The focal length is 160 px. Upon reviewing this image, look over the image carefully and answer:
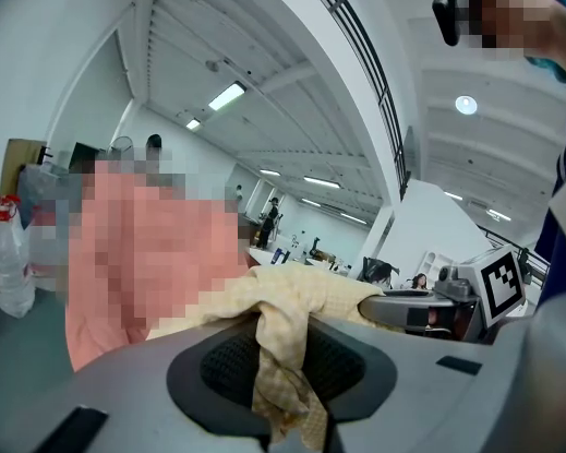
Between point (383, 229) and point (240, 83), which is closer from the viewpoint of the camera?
point (240, 83)

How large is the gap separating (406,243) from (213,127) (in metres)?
6.47

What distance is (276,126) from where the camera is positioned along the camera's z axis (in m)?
3.22

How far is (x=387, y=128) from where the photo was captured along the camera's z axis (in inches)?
98.46

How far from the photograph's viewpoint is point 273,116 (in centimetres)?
287.5

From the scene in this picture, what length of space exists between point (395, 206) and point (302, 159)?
8.880ft

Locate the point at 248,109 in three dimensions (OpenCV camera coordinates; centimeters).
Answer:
(-69.3, -240.5, 295.5)

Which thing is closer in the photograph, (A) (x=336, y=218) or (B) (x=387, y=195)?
(B) (x=387, y=195)

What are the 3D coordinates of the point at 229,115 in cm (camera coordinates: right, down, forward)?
(-124.5, -266.7, 341.0)

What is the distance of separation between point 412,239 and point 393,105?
3.22 meters

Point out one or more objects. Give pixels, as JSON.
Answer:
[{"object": "cloth", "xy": [283, 361]}]

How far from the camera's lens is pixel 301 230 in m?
6.09

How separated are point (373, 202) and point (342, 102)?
11.705ft

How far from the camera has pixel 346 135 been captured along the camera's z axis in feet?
8.30

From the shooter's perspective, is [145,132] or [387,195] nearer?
[387,195]

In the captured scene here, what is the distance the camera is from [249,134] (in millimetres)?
4195

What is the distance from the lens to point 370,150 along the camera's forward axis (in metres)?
2.15

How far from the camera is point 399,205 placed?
418.8 cm
